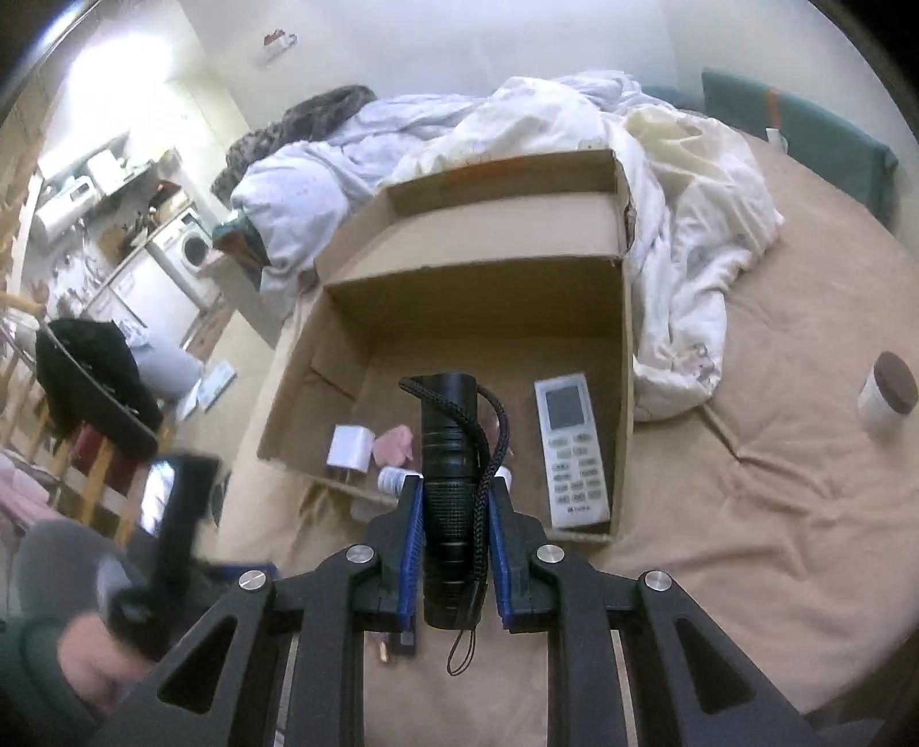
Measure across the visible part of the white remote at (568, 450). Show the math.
Real size ≈ 4.4 cm
Endpoints: (543, 454), (600, 447)
Apparent size = √((600 - 543)² + (454 - 447)²) = 57 px
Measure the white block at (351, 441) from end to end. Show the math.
Real size ≈ 4.5 cm
Endpoints: (346, 470), (355, 425)
Apparent size = √((355 - 346)² + (470 - 425)²) = 46 px
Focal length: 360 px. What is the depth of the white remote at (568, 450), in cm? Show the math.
Distance from the camera = focal length · real size / apparent size = 360 · 4.4 / 57 = 27.8 cm
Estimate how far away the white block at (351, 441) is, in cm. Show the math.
Distance from the camera = focal length · real size / apparent size = 360 · 4.5 / 46 = 35.2 cm
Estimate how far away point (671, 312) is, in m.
0.297
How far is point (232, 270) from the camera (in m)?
0.821
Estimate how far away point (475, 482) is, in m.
0.112
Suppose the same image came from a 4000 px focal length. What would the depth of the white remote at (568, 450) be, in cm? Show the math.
Distance from the camera = focal length · real size / apparent size = 4000 · 4.4 / 57 = 308.8 cm
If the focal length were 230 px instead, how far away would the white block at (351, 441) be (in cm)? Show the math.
Distance from the camera = focal length · real size / apparent size = 230 · 4.5 / 46 = 22.5 cm
